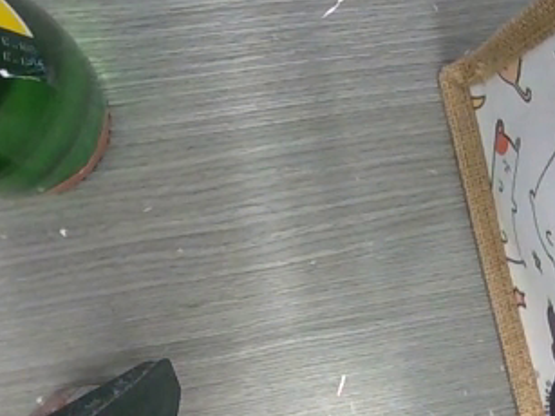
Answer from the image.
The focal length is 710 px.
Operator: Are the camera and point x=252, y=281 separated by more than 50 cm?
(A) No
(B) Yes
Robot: (A)
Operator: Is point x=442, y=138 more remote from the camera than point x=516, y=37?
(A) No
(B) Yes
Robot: (B)
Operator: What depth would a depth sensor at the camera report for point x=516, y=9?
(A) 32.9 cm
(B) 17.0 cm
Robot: (A)
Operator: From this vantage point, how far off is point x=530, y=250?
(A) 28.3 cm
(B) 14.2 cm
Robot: (A)
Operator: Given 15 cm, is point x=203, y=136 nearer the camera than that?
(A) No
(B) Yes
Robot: (A)
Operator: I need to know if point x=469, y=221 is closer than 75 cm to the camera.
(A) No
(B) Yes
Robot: (B)
